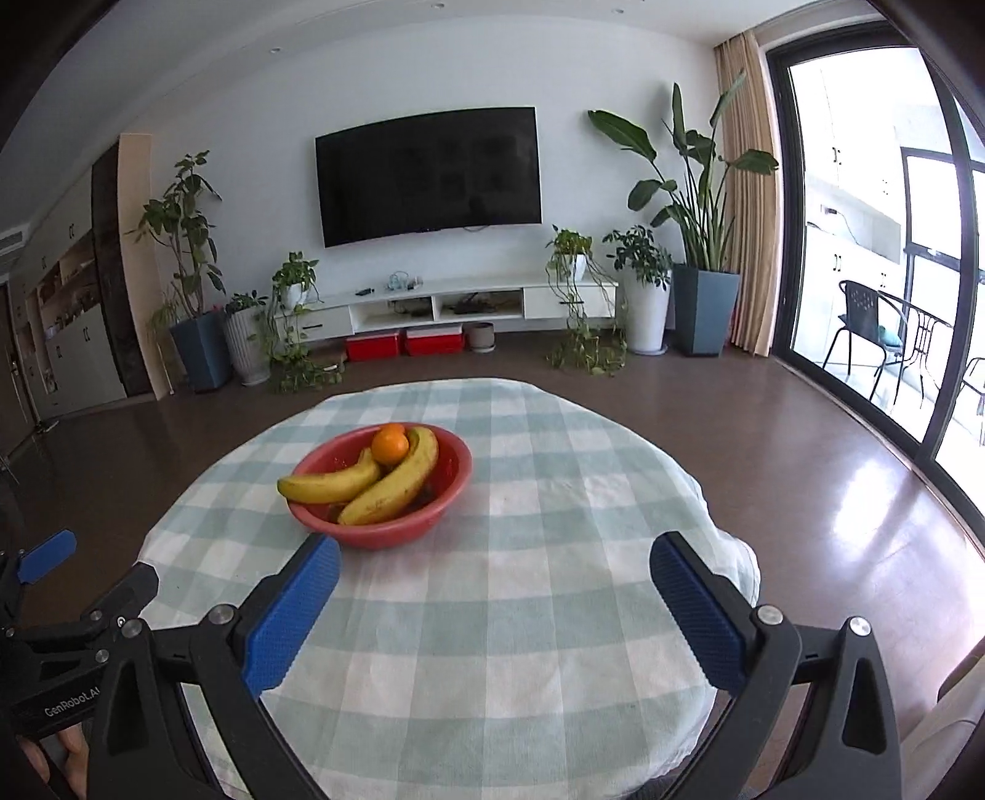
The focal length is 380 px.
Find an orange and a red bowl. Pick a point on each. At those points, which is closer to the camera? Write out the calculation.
Orange: at (391, 445), depth ≈ 37.8 cm
Red bowl: at (412, 523), depth ≈ 29.7 cm
Depths: 29.7 < 37.8
Closer: red bowl
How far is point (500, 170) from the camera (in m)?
1.817
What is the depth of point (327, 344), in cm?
225.4
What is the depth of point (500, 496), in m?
0.406
